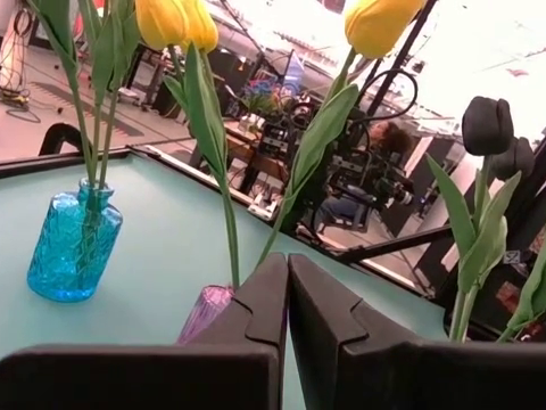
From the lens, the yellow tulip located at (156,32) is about 25.0 cm away.
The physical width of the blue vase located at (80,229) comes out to 6.2 cm.
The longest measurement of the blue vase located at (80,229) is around 11.2 cm.
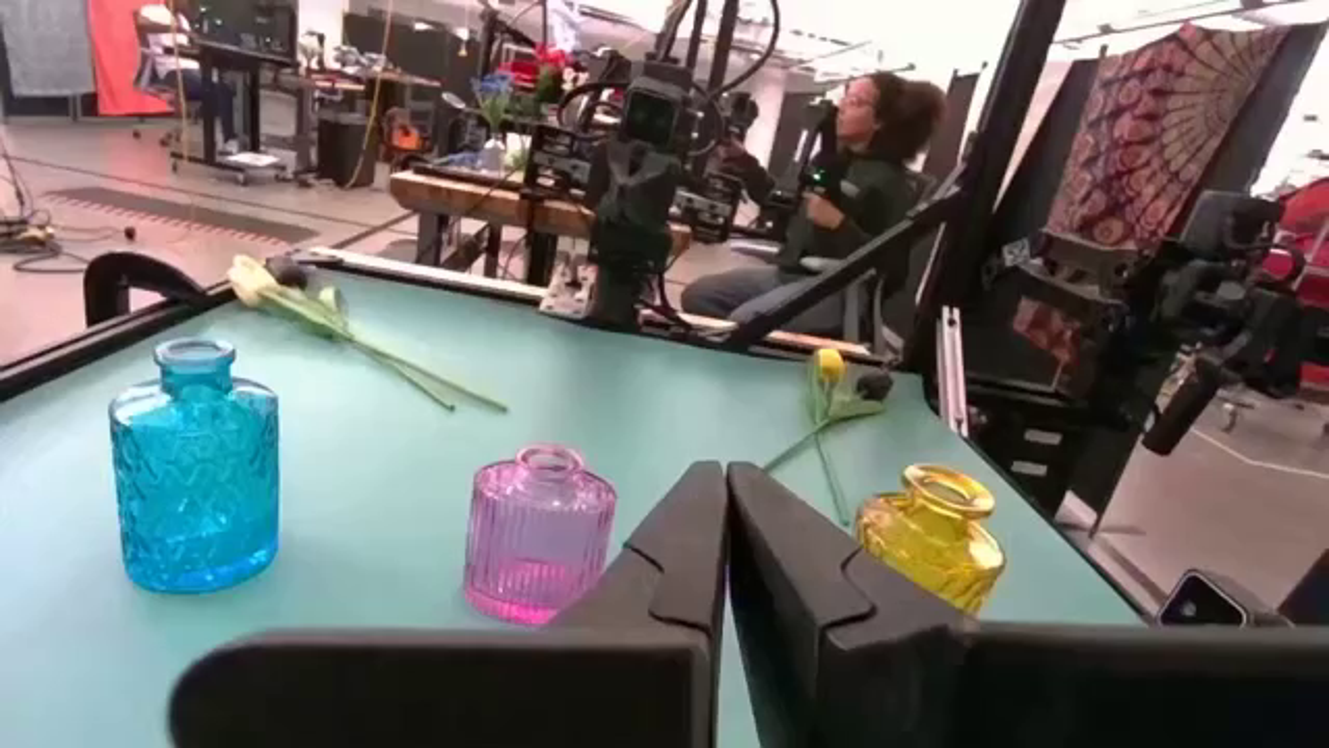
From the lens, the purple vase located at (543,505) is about 31.4 cm away.
